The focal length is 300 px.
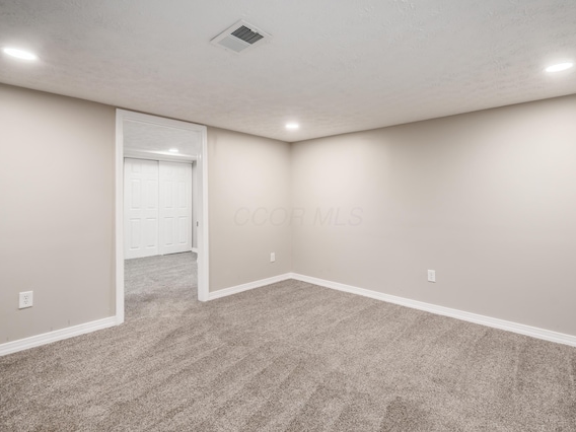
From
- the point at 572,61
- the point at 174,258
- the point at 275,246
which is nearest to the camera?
the point at 572,61

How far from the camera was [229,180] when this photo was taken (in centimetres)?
415

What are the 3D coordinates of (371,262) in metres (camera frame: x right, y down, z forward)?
(1.13, 0.62, 4.00)

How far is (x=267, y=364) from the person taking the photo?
2.34m

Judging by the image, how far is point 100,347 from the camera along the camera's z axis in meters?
2.67

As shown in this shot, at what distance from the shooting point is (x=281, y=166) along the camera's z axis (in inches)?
189

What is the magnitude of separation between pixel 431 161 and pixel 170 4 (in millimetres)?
2985

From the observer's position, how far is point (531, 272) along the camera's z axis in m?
2.81

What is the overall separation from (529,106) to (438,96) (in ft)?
3.11

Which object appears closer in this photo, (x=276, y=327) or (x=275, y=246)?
(x=276, y=327)

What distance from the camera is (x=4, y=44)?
187cm

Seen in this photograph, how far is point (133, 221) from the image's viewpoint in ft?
21.7

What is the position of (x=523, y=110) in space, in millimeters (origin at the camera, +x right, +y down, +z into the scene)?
(2256, -1013, 2803)

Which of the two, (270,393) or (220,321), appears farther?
(220,321)

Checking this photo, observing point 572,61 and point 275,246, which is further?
point 275,246

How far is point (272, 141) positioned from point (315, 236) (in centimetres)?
162

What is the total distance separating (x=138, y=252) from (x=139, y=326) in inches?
156

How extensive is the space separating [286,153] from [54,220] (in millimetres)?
3132

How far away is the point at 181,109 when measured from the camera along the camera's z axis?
316 cm

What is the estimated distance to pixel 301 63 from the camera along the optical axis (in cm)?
205

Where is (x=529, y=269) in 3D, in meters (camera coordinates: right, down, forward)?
(2.33, 0.51, 2.82)

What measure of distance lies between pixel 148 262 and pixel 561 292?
6424 millimetres

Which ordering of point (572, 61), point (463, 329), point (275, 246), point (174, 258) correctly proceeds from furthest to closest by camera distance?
point (174, 258) → point (275, 246) → point (463, 329) → point (572, 61)
